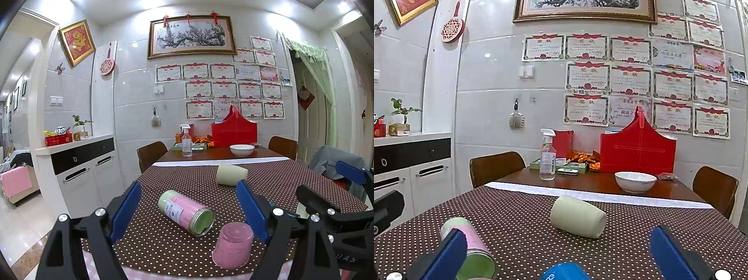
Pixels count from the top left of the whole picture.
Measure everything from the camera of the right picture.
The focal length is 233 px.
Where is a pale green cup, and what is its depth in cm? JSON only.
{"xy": [578, 216], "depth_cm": 47.1}
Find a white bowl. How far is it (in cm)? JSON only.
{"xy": [635, 181], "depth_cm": 82.1}
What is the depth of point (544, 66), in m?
1.425
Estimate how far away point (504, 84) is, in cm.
150.3
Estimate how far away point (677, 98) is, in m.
1.270
